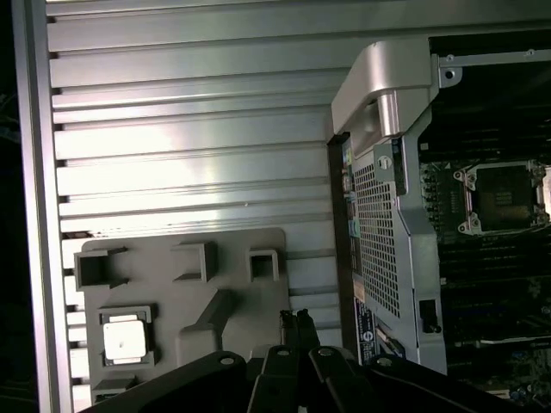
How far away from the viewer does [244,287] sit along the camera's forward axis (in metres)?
0.36

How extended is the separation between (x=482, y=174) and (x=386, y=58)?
0.22 metres

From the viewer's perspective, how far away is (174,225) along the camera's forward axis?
0.37 meters

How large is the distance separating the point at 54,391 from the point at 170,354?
5.40 inches

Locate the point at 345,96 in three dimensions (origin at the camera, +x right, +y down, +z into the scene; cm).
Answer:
(5.6, -9.0, 26.4)

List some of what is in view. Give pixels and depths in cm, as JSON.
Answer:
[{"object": "cpu", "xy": [123, 338], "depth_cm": 34.8}, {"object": "grey fixture plate", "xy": [225, 259], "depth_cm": 36.5}, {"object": "case", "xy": [504, 198], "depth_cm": 35.2}]

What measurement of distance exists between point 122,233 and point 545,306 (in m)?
0.46

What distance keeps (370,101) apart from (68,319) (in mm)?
374

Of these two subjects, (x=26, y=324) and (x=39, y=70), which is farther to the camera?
(x=26, y=324)

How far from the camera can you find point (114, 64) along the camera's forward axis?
14.63 inches

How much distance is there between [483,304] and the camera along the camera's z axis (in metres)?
0.35

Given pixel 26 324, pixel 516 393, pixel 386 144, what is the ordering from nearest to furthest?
pixel 386 144 < pixel 516 393 < pixel 26 324

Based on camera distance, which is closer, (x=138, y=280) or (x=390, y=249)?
(x=390, y=249)

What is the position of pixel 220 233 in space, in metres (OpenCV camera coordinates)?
(-0.057, 0.022, 0.366)

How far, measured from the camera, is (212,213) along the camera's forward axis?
1.216 feet

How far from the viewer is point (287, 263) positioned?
370mm

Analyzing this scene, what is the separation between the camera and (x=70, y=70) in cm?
37.2

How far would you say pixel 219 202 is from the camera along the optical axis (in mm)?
371
